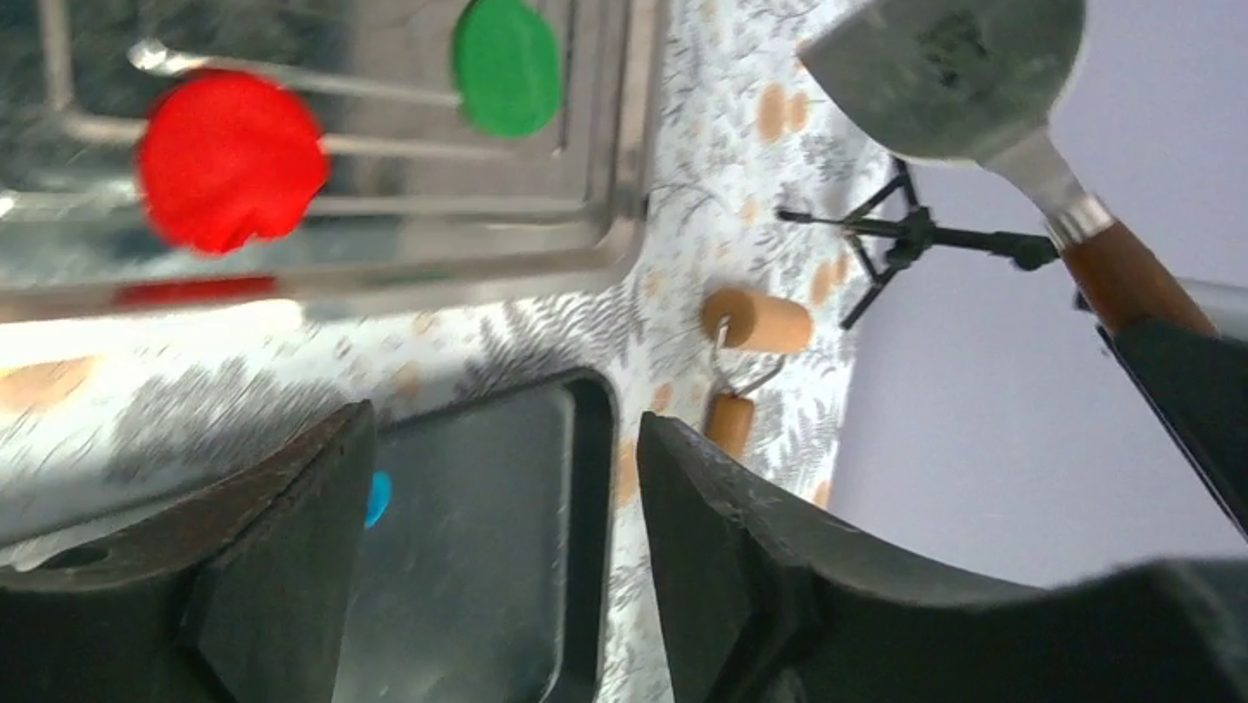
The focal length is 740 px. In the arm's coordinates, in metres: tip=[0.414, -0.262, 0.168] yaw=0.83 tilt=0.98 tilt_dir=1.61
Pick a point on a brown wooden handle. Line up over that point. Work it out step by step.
Brown wooden handle: at (1131, 289)
Going straight down, the gripper lands at: (190, 315)
Error right in the image ≈ 0.221 m
Error up in the image ≈ 0.011 m
Image right, in the arm's axes = (cos(yaw), sin(yaw)) = (cos(0.83), sin(0.83)) = (0.675, 0.738)
Image up, in the arm's axes = (-sin(yaw), cos(yaw)) = (-0.738, 0.675)
Move = error right * image right + error up * image up = 0.221 * (0.675, 0.738) + 0.011 * (-0.738, 0.675) = (0.141, 0.171) m
Target = tip + move = (0.414, -0.262) + (0.141, 0.171) = (0.555, -0.091) m
Length of the move = sqrt(0.141^2 + 0.171^2) = 0.222 m
Already lined up (within 0.02 m)? 0.222 >= 0.02, so no
